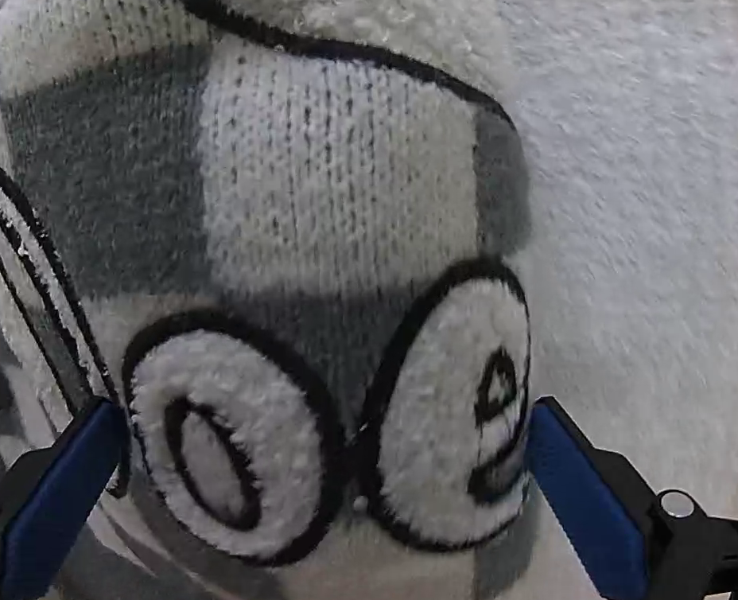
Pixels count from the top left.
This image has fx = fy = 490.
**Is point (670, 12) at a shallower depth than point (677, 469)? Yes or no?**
yes

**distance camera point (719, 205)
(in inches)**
3.4

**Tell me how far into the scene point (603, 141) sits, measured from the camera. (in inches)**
3.7

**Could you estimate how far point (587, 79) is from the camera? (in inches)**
3.6

